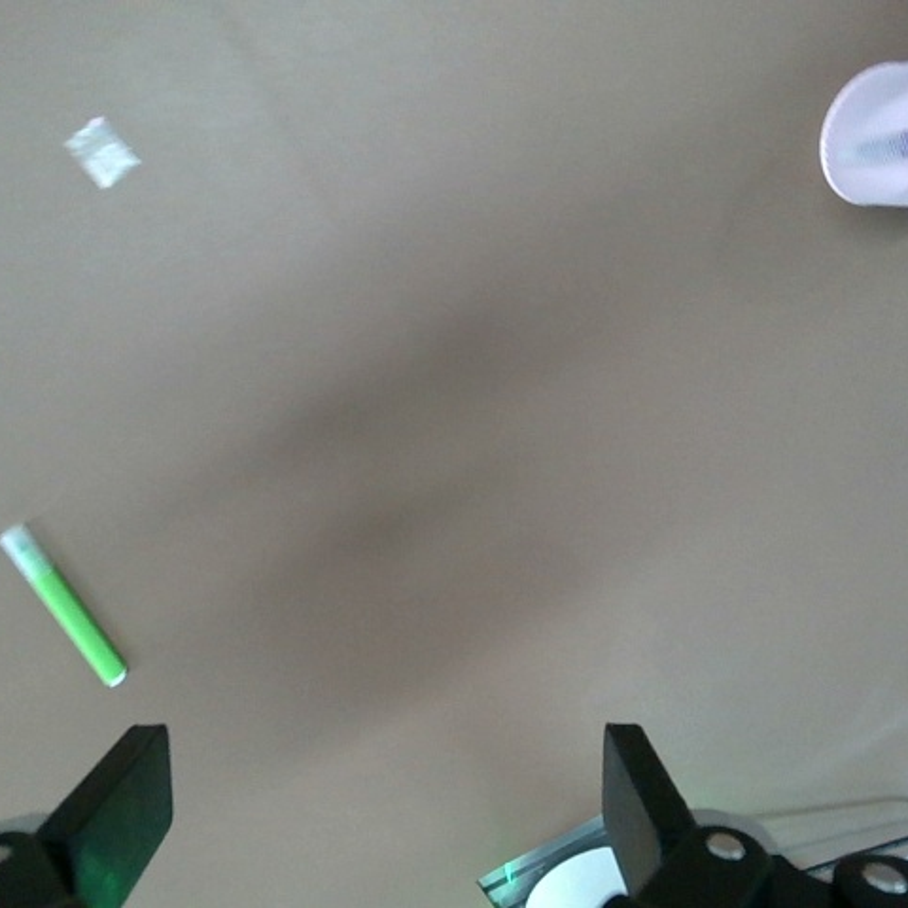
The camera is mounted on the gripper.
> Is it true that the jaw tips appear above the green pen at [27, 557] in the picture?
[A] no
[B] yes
A
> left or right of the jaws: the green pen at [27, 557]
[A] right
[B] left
B
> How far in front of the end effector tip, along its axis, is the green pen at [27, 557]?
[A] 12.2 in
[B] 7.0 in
A
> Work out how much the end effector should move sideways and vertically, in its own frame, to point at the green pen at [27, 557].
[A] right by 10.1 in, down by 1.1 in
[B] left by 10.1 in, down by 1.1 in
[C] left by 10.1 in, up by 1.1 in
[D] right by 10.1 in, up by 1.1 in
B
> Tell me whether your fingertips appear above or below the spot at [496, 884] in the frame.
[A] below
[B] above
B
